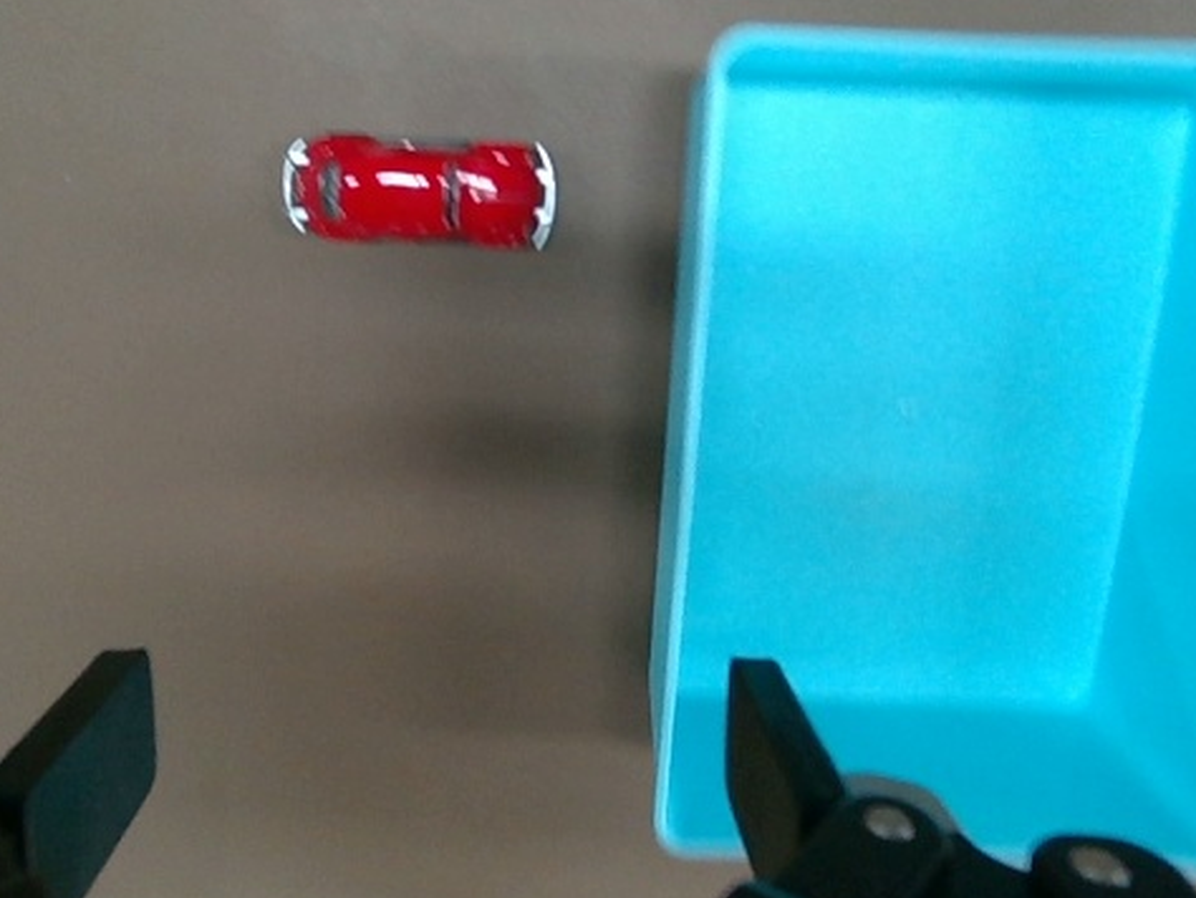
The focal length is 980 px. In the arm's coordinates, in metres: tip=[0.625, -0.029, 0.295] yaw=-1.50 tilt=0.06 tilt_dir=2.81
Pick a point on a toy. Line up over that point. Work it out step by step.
Toy: at (420, 192)
Spot straight below the gripper: (498, 348)
Offset right in the image ≈ -0.030 m
Offset up in the image ≈ 0.073 m
Image right, in the arm's axes = (cos(yaw), sin(yaw)) = (cos(-1.50), sin(-1.50)) = (0.071, -0.997)
Image up, in the arm's axes = (-sin(yaw), cos(yaw)) = (0.997, 0.071)
Move = offset right × image right + offset up × image up = -0.030 × (0.071, -0.997) + 0.073 × (0.997, 0.071) = (0.071, 0.035) m
New position = tip + move = (0.625, -0.029) + (0.071, 0.035) = (0.696, 0.006) m
Length of the move = √(0.071² + 0.035²) = 0.079 m
Lined up already (within 0.02 m)? 0.079 ≥ 0.02, so no
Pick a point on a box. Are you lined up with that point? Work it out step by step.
Box: at (962, 447)
Spot straight below the gripper: (498, 348)
Offset right in the image ≈ 0.218 m
Offset up in the image ≈ -0.050 m
Image right, in the arm's axes = (cos(yaw), sin(yaw)) = (cos(-1.50), sin(-1.50)) = (0.071, -0.997)
Image up, in the arm's axes = (-sin(yaw), cos(yaw)) = (0.997, 0.071)
Move = offset right × image right + offset up × image up = 0.218 × (0.071, -0.997) + (-0.050) × (0.997, 0.071) = (-0.034, -0.221) m
New position = tip + move = (0.625, -0.029) + (-0.034, -0.221) = (0.591, -0.250) m
Length of the move = √((-0.034)² + (-0.221)²) = 0.224 m
Lined up (within 0.02 m)? 0.224 ≥ 0.02, so no
